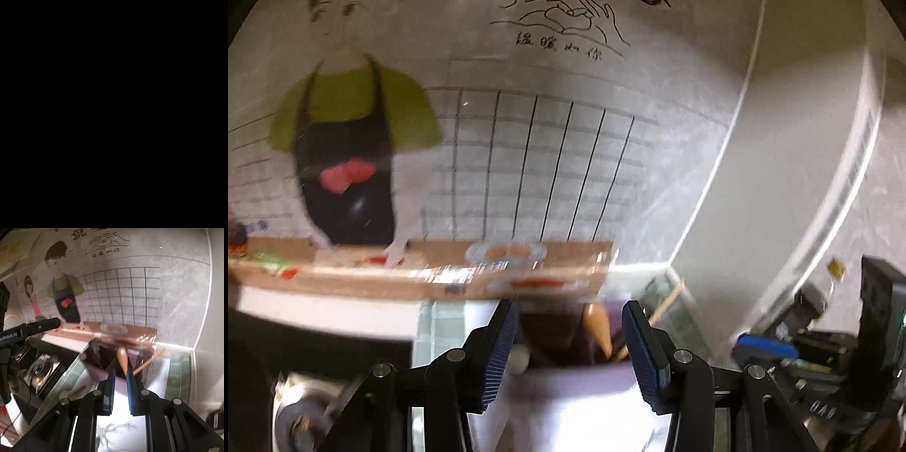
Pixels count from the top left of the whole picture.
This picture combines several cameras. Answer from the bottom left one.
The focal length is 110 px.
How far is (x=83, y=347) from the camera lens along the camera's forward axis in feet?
1.649

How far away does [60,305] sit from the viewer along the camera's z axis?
0.471m

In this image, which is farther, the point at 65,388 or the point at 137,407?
the point at 65,388

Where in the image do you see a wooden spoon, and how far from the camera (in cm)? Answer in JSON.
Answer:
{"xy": [123, 358], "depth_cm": 27.8}

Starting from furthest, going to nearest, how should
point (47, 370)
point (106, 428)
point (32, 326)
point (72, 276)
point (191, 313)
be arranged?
1. point (47, 370)
2. point (72, 276)
3. point (191, 313)
4. point (106, 428)
5. point (32, 326)

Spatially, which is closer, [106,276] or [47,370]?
[106,276]

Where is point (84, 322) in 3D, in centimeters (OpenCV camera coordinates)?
(-12.2, -8.1, 46.5)

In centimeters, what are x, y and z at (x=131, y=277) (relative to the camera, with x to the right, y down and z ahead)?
(5.0, -17.9, 25.9)

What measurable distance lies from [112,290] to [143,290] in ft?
0.331

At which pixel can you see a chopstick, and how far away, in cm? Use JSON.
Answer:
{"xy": [148, 361], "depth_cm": 23.3}

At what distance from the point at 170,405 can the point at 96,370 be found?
228 millimetres

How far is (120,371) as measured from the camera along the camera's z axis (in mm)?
293

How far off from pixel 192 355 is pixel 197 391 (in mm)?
139

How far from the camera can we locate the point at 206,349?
189mm

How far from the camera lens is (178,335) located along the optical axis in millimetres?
300

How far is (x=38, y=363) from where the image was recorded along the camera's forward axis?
1.375ft

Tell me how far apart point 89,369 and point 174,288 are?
0.331m

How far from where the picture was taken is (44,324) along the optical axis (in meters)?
0.140

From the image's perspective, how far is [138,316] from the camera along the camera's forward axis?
332 mm
